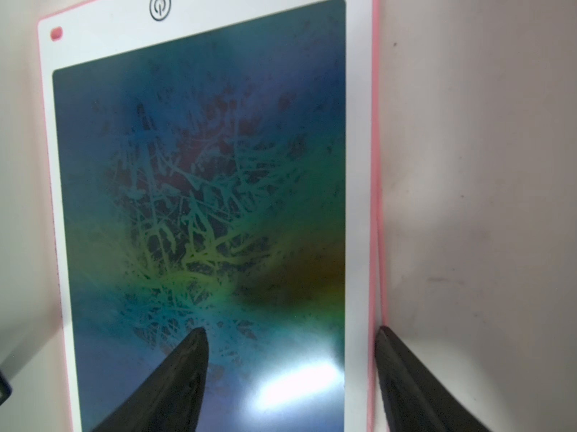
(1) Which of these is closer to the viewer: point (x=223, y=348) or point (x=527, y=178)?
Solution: point (x=527, y=178)
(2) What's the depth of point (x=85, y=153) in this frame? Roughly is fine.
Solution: roughly 13 cm
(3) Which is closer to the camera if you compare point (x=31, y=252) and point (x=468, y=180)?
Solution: point (x=468, y=180)
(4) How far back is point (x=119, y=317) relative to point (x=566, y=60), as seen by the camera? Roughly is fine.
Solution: roughly 6 cm
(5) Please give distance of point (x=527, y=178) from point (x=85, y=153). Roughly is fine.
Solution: roughly 20 cm
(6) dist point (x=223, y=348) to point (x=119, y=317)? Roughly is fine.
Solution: roughly 7 cm
